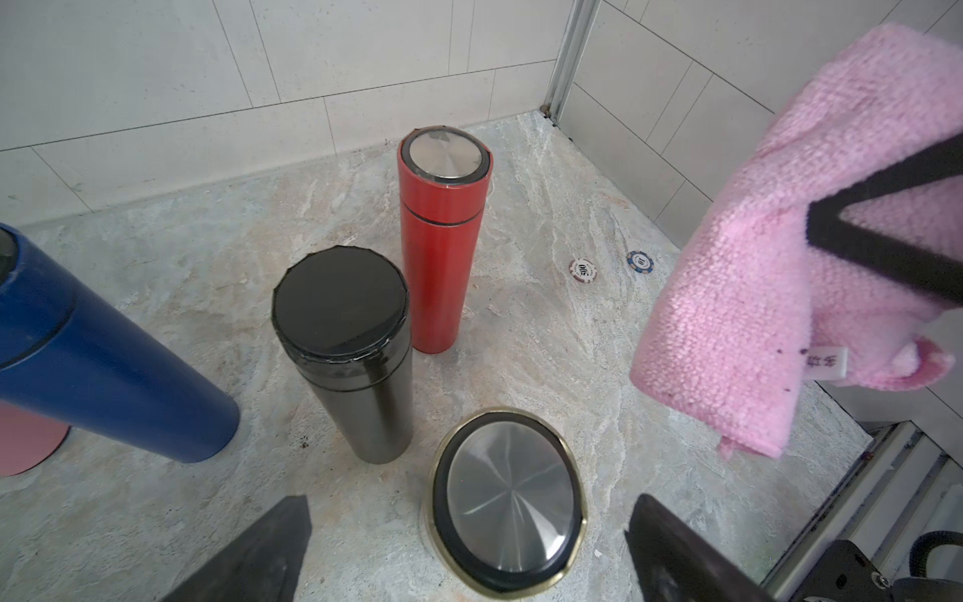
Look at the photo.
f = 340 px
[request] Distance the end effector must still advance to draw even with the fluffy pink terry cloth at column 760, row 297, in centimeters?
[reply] around 6.5 cm
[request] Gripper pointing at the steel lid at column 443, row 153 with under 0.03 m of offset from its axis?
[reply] no
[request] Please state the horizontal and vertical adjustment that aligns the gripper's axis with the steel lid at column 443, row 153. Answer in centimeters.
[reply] left: 1.6 cm; up: 7.7 cm
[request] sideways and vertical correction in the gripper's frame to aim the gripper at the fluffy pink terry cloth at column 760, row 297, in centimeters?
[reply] right: 12.1 cm; up: 3.1 cm
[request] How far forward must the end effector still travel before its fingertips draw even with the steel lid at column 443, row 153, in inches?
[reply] around 7.1 in
